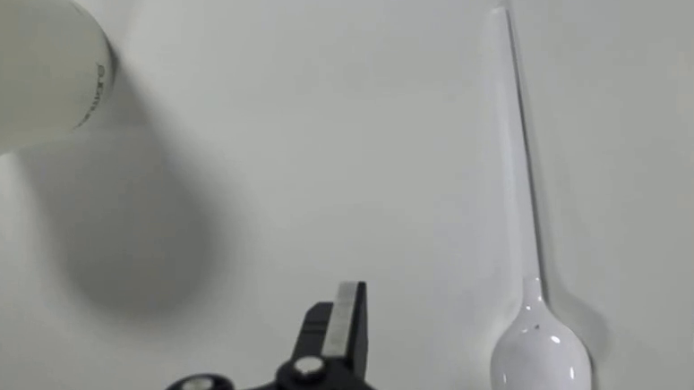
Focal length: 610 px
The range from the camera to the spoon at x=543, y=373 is 8.8 inches.
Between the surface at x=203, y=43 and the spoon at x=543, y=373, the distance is 6.9 inches.
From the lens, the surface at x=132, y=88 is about 9.5 inches away.
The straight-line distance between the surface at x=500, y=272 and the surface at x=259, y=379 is 4.3 inches.
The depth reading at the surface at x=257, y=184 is 9.4 inches.
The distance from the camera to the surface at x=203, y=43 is 9.2 inches.
